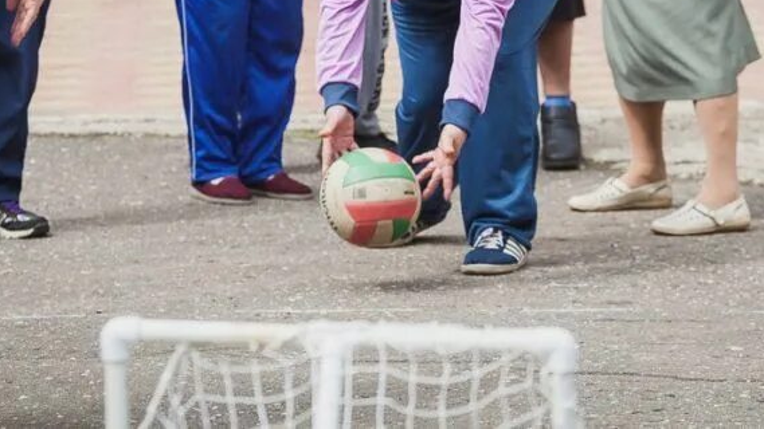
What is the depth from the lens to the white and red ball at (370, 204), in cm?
1049.1
